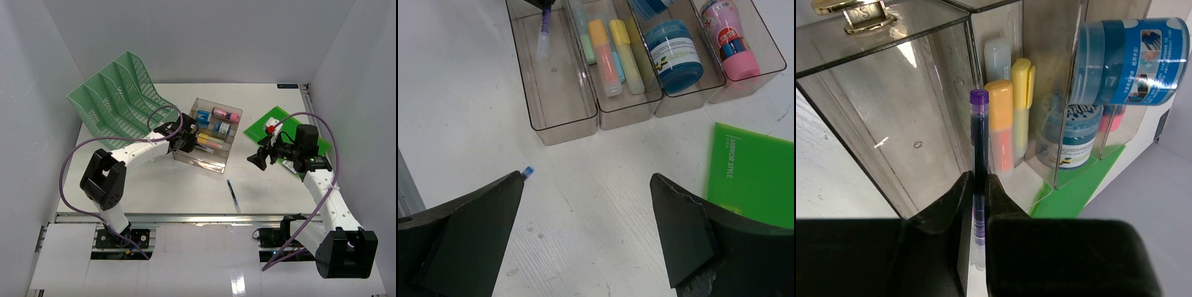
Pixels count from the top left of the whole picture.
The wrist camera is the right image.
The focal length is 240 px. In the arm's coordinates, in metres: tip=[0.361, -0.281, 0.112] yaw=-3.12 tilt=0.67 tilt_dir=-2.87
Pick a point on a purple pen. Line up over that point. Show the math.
Purple pen: at (978, 142)
Spot straight below the gripper: (919, 115)
Gap right in the image: about -0.004 m
Gap up in the image: about 0.034 m (measured in the arm's xy plane; from this camera angle, the point appears below the landing spot)
Image right, in the arm's axes = (cos(yaw), sin(yaw)) = (cos(-3.12), sin(-3.12)) = (-1.000, -0.022)
Image up, in the arm's axes = (-sin(yaw), cos(yaw)) = (0.022, -1.000)
Move = gap right * image right + gap up * image up = -0.004 * (-1.000, -0.022) + 0.034 * (0.022, -1.000) = (0.005, -0.034) m
New position = tip + move = (0.361, -0.281) + (0.005, -0.034) = (0.366, -0.315) m
Length of the move = sqrt(0.005^2 + (-0.034)^2) = 0.034 m
Lined up already (within 0.02 m)? 0.034 >= 0.02, so no
